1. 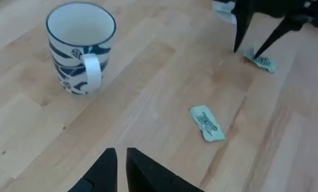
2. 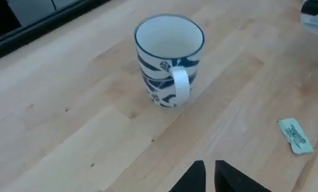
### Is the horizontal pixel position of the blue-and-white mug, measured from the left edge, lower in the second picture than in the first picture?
no

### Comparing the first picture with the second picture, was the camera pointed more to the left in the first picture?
no

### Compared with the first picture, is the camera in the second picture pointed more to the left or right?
left

